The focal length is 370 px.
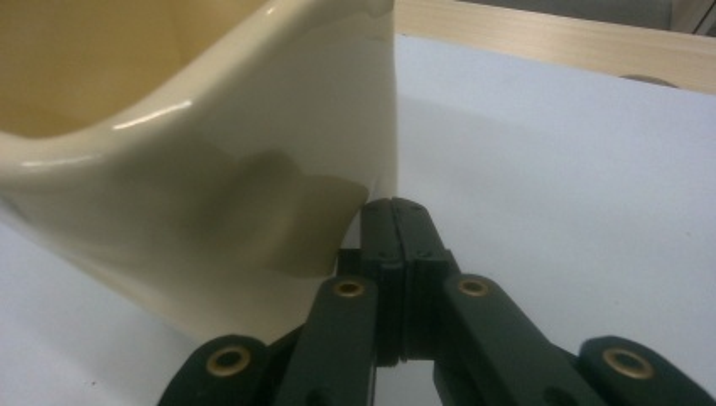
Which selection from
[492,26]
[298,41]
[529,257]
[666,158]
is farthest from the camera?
[492,26]

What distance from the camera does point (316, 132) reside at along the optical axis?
2.95 inches

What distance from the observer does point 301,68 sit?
0.211ft

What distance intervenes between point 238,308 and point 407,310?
0.039 metres

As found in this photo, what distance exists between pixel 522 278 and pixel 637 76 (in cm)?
18.6

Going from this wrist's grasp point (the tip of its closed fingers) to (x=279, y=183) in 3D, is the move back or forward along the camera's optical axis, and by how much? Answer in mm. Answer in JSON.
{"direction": "back", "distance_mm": 41}

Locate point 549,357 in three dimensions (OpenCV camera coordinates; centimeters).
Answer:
(2.8, 2.2, 5.3)

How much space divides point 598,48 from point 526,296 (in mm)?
216

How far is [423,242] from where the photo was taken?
0.272 feet

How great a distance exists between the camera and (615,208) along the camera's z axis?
15.7cm

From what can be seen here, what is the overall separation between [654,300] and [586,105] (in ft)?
0.355

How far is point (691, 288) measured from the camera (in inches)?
5.31

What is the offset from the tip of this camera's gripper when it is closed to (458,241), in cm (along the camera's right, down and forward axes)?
(3.4, 0.7, 4.2)

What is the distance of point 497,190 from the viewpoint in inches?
6.62

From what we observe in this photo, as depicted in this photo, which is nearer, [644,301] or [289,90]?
[289,90]

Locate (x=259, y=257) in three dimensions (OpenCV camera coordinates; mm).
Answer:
(-20, 11, 76)

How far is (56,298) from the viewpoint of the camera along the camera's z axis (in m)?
0.155

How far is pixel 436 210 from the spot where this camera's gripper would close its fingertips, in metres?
0.059

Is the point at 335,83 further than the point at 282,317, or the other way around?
the point at 282,317

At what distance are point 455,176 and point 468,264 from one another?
0.046m

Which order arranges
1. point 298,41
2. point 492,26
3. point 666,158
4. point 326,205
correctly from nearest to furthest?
point 298,41, point 326,205, point 666,158, point 492,26

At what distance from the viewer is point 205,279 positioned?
0.072m

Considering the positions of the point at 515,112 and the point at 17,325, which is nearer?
the point at 17,325

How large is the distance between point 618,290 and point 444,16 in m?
0.243

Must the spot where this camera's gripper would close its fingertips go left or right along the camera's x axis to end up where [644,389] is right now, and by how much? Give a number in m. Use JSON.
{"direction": "right", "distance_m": 0.031}

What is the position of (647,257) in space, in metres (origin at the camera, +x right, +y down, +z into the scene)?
(0.115, 0.021, 0.143)

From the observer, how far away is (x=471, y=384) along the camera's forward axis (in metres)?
0.061
